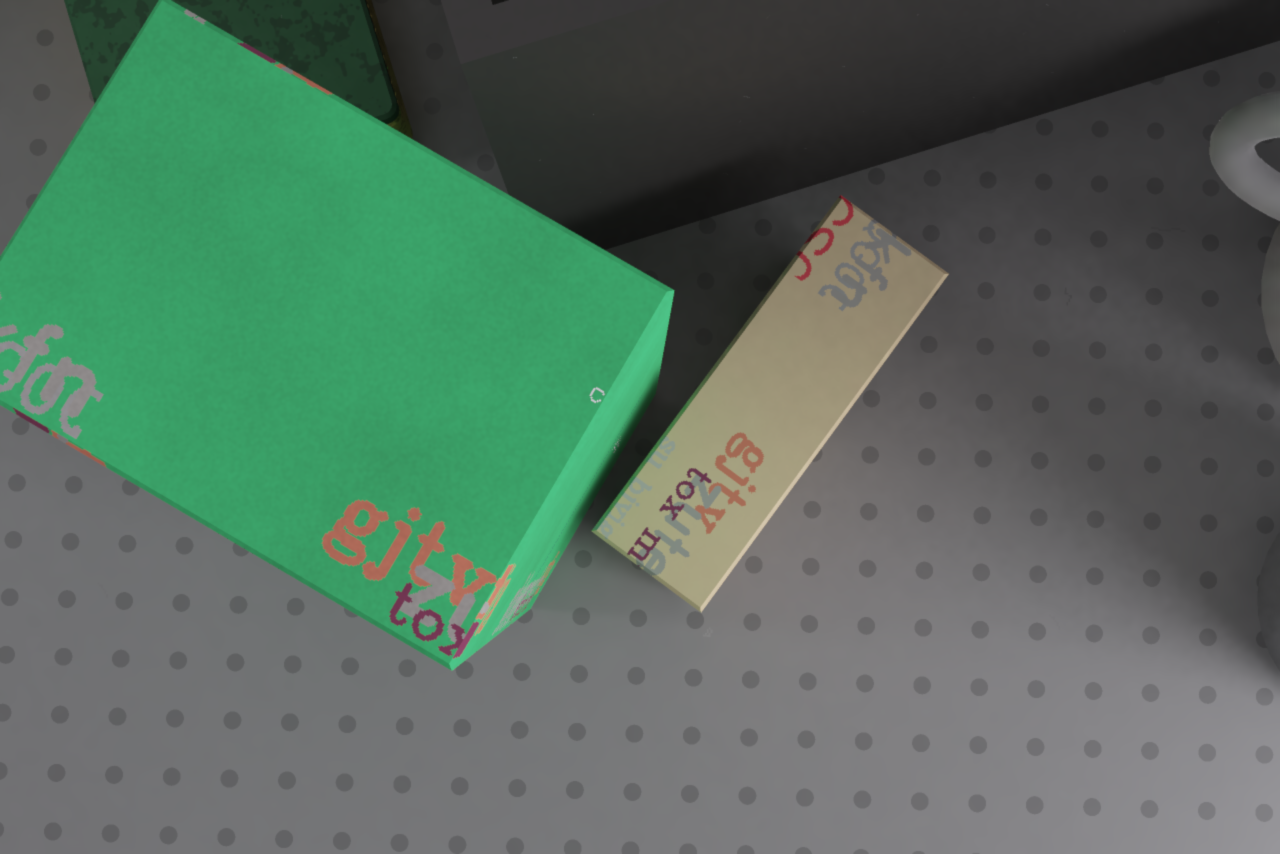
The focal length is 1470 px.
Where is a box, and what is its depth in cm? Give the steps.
Position in the image: (324, 338)
Opposite edges: (210, 527), (430, 150)
Size in pixels = √((430 − 210)² + (527 − 150)²) = 436 px
True size ≈ 6.4 cm
Depth = focal length × true size ÷ size in pixels = 1470 × 6.4 ÷ 436 = 21.6 cm
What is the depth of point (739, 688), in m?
0.375
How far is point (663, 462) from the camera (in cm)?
30.8
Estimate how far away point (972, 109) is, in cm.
35.2
